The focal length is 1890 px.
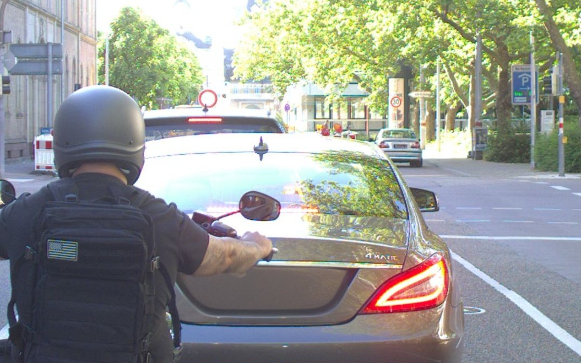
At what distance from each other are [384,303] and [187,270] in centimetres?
294

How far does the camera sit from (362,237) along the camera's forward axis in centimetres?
814

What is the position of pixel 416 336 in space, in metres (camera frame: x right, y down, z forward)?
(0.53, 0.65, 7.98)

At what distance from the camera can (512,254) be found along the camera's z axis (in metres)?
22.1

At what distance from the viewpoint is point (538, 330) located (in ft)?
45.2

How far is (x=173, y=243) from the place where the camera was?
509cm

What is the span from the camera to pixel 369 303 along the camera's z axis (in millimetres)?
7905

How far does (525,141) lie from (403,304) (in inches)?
2522

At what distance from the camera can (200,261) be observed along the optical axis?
5.18 meters

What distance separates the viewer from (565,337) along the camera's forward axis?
13.4m

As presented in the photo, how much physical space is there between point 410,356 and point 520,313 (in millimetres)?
7247

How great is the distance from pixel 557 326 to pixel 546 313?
901 mm

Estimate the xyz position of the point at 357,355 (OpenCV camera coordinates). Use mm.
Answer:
(279, 721, 7916)

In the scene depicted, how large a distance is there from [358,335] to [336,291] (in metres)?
0.21

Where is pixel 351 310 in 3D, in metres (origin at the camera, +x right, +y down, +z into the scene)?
(0.26, 0.54, 7.97)

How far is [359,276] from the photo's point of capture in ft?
26.4

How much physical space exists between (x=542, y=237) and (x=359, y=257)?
17.2 meters

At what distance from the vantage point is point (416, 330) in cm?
798
